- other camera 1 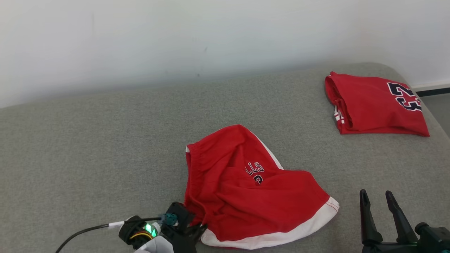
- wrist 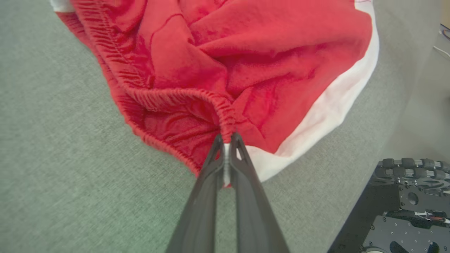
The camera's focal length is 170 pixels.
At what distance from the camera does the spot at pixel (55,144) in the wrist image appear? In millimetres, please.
Estimated at 109mm.
